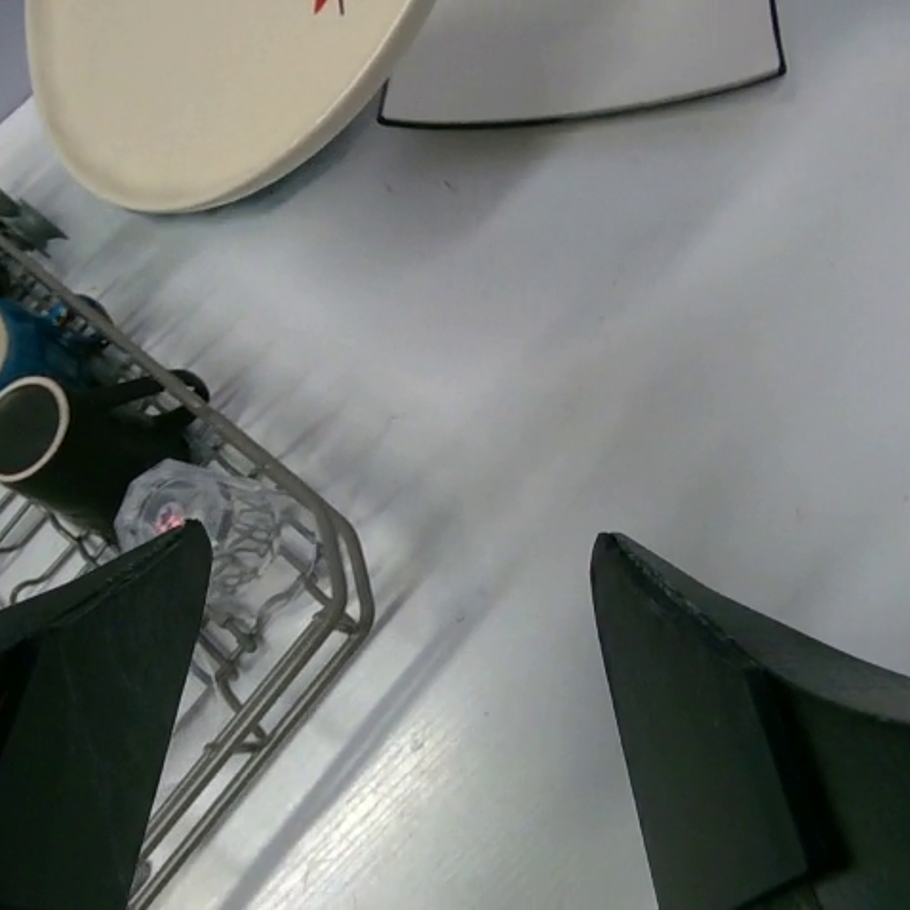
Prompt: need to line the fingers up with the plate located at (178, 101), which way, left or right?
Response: Left.

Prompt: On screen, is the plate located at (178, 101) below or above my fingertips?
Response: Above.

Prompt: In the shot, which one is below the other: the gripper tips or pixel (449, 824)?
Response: Pixel (449, 824).

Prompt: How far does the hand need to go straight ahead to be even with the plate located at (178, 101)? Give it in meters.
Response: Approx. 0.156 m.

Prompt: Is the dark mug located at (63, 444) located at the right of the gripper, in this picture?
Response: Nope.

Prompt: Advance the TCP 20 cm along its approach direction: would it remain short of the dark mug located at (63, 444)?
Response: Nope.

